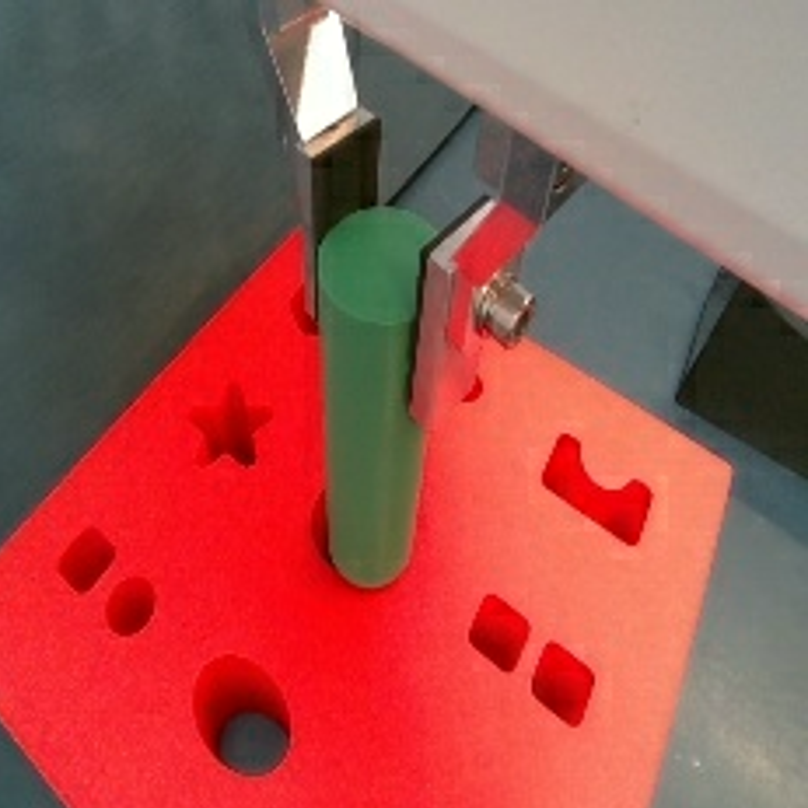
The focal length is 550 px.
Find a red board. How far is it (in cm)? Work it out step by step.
Position in the image: (498, 715)
Edges: (57, 494), (658, 759)
Size in pixels = sqrt((658 - 57)^2 + (759 - 494)^2) = 657 px
Real size: about 23.6 cm
Distance = focal length * real size / size in pixels = 550 * 23.6 / 657 = 19.8 cm
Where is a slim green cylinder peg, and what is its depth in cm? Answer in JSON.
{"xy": [369, 267], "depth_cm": 12.8}
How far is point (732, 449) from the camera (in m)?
0.303
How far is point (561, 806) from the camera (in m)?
0.173
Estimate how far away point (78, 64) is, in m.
0.259
